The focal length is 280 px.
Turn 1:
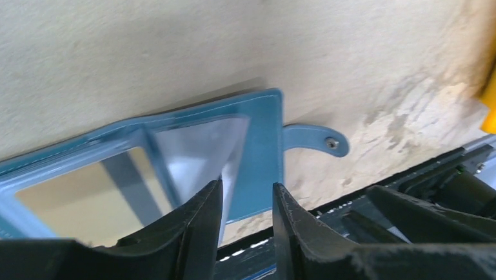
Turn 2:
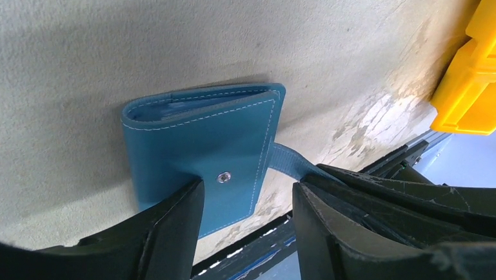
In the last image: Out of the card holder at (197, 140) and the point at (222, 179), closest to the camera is the card holder at (197, 140).
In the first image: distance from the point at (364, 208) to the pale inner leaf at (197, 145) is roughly 262 mm
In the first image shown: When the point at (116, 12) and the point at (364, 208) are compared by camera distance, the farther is the point at (364, 208).
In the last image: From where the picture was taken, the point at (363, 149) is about 328 mm away.
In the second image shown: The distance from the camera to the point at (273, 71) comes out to 153 mm.
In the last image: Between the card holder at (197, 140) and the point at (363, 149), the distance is 259 mm.
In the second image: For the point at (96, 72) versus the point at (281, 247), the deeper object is the point at (281, 247).
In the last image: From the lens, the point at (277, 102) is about 136 mm away.
